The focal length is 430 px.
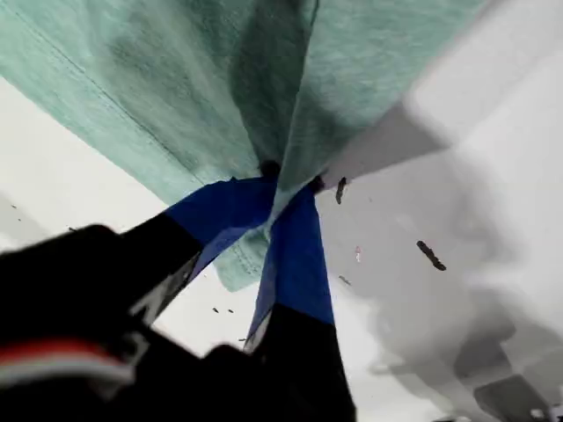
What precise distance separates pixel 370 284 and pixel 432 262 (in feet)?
0.093

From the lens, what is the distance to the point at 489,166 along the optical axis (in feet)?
0.402

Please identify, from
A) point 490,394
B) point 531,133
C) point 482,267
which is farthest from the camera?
point 490,394

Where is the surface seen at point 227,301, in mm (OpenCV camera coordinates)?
(-25, 45, 213)

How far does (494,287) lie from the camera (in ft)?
0.517

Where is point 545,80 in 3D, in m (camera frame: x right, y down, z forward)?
(0.063, -0.031, 0.102)

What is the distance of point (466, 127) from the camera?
116 millimetres

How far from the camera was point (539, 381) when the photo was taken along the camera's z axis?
0.192 m

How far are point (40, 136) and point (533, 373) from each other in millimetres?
227

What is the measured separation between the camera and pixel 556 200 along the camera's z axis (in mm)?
125

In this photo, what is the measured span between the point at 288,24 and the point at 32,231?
181 mm

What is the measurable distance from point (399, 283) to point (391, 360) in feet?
0.208

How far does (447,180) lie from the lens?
0.425 feet

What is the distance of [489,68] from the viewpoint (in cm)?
10.4

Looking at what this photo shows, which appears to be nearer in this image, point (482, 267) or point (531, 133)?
point (531, 133)

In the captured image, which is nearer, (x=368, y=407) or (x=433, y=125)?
(x=433, y=125)

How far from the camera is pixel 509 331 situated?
173 millimetres

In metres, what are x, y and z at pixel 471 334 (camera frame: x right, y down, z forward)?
(0.081, 0.052, 0.181)

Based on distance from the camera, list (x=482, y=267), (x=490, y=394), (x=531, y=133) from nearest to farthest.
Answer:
(x=531, y=133), (x=482, y=267), (x=490, y=394)

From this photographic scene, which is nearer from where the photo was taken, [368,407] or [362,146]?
[362,146]

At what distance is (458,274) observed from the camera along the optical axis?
158 mm

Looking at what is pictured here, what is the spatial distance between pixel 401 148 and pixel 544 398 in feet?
0.508

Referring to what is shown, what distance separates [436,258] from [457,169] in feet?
0.135
